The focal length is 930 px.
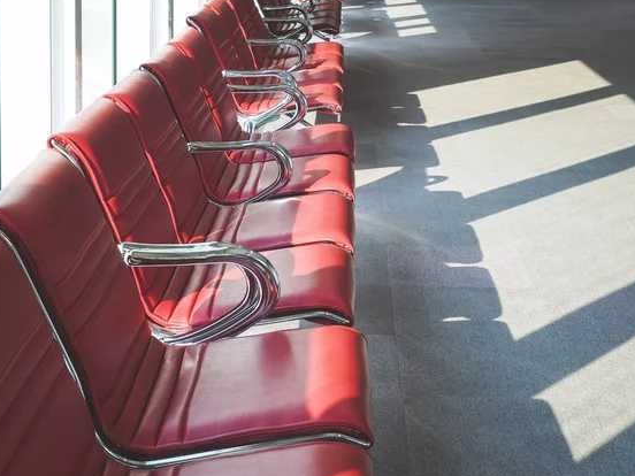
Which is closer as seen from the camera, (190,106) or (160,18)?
(190,106)

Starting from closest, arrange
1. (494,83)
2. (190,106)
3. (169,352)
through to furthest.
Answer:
1. (169,352)
2. (190,106)
3. (494,83)

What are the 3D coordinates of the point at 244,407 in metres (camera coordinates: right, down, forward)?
(-0.14, 0.33, 1.83)

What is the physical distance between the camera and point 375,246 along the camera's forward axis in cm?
403

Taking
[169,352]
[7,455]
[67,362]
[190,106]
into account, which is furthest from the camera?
[190,106]

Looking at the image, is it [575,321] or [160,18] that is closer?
[575,321]

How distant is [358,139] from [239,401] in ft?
13.0

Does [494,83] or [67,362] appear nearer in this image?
[67,362]

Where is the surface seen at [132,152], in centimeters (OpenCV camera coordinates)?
(-44, -20, 219)

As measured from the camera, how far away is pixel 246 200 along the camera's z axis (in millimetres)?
3089

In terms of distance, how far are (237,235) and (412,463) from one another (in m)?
0.84

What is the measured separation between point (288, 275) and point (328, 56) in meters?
3.33

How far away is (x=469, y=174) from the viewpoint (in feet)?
16.8

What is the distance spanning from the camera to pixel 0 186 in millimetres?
2778

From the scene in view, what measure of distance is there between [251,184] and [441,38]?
6531 millimetres

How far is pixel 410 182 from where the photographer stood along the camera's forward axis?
495 centimetres

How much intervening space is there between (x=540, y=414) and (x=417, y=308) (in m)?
0.78

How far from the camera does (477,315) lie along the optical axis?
11.2ft

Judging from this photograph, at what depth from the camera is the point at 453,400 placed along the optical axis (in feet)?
9.36

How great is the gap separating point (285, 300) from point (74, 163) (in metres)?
0.70

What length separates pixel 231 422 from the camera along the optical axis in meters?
1.79

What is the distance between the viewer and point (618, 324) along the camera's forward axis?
337 centimetres

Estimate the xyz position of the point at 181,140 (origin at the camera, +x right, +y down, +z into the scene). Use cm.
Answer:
(-40, -28, 272)
